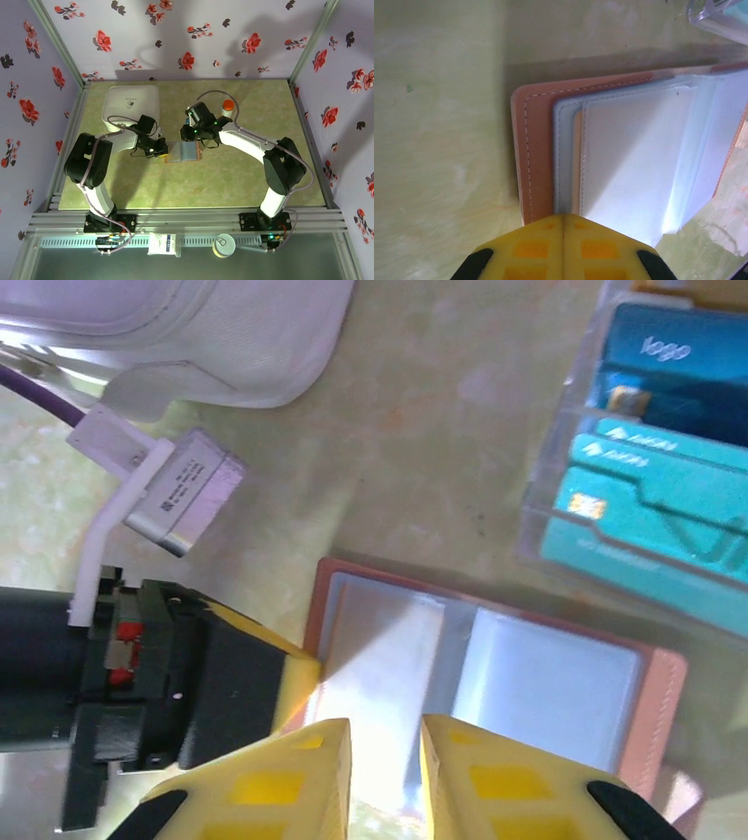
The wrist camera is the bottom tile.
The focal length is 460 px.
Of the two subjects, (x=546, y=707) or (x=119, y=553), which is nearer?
(x=546, y=707)

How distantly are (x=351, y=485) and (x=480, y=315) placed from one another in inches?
3.97

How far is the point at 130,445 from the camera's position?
0.162 m

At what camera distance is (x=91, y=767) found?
13.4 centimetres

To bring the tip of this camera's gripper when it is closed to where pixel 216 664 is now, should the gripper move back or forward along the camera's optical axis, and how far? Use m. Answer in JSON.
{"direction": "forward", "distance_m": 0.078}

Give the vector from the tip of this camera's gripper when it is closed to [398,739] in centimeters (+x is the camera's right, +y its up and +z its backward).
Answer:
(0.8, -4.1, -10.5)

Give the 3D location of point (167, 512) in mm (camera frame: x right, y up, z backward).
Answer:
(-72, 16, -155)

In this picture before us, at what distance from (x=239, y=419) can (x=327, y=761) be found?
0.240 meters

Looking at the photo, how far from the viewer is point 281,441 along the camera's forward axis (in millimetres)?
254

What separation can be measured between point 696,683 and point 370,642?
128mm

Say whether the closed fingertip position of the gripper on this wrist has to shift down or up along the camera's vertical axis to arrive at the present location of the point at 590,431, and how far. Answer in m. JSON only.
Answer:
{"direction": "up", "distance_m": 0.078}

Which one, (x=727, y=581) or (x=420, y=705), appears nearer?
(x=727, y=581)

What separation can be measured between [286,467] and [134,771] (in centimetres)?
16.0

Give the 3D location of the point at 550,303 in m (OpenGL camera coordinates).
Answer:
(0.076, 0.114, -0.199)

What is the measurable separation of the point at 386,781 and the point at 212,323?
20.9 centimetres

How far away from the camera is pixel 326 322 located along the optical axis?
230 mm

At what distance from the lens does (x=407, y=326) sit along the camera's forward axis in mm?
227

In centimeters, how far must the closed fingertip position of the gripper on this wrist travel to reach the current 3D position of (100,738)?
9.5

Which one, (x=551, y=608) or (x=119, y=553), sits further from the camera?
(x=119, y=553)

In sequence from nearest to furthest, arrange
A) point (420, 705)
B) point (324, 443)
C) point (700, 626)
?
point (700, 626), point (420, 705), point (324, 443)

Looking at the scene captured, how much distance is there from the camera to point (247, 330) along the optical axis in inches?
7.80

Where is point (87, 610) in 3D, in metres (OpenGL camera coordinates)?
(-0.097, -0.017, -0.150)

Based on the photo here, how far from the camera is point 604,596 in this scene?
0.178 metres

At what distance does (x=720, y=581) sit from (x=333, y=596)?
0.155 meters

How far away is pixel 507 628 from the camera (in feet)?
0.618

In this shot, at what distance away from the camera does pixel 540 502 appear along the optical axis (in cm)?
17.1

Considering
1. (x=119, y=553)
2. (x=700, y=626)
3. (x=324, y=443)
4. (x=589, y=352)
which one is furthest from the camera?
(x=119, y=553)
